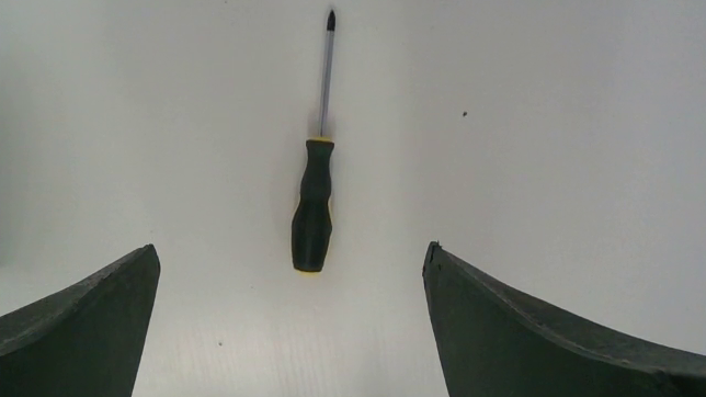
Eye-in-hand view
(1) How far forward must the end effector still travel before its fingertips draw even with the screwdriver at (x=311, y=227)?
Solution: 8.4 cm
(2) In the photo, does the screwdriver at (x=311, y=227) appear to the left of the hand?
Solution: nope
